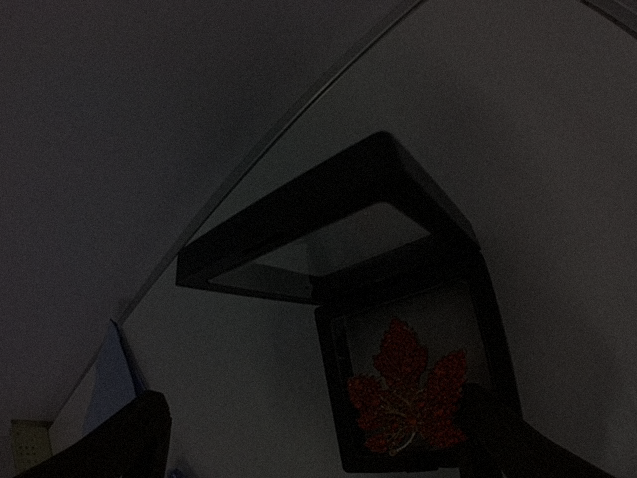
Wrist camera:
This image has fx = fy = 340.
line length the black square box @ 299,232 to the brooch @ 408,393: 7.2 centimeters
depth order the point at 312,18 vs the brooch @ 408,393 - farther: the point at 312,18
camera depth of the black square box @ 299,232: 7.1 centimeters
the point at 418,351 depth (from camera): 10.7 centimeters
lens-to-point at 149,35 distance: 14.0 centimeters
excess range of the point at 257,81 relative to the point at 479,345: 8.9 centimeters
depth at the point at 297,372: 15.1 centimeters
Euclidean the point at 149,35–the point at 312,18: 9.2 centimeters
